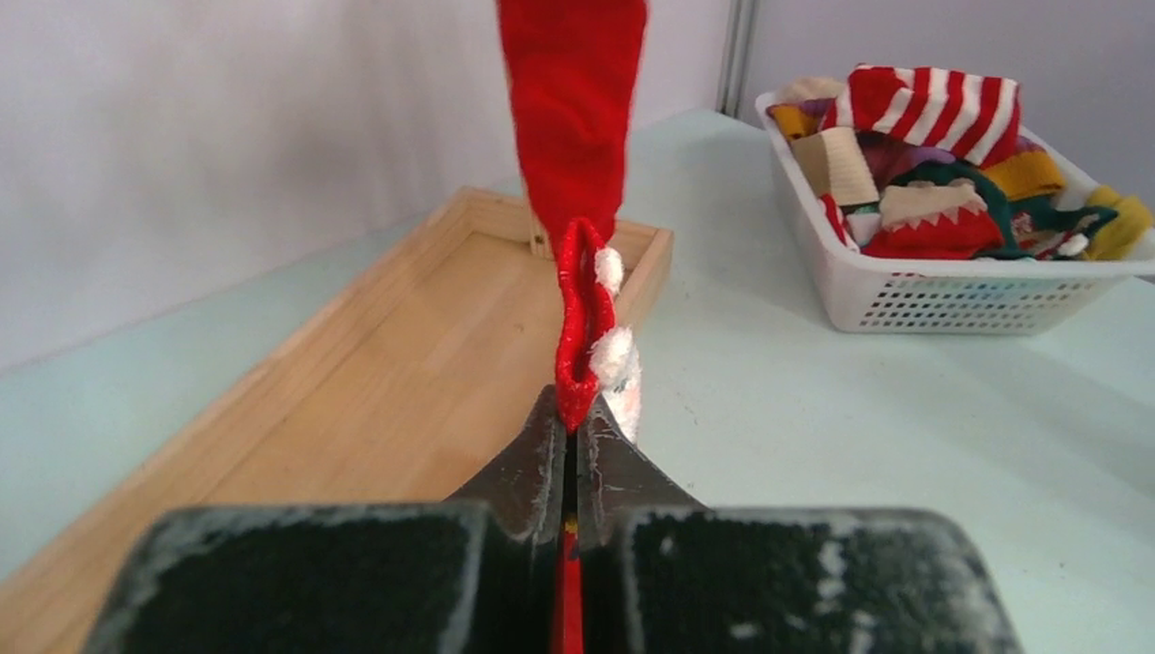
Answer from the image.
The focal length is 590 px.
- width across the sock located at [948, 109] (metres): 0.069
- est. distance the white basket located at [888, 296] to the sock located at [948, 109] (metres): 0.190
